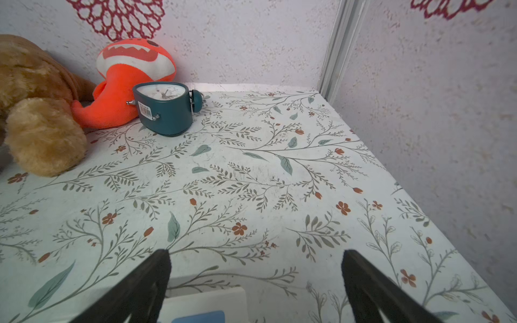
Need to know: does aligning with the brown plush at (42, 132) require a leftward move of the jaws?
Yes

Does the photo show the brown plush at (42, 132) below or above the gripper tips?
The brown plush at (42, 132) appears above the gripper tips in the photo.

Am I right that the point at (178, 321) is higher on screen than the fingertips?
No.

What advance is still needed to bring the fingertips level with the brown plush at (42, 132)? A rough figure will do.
14 centimetres in the pointing direction.

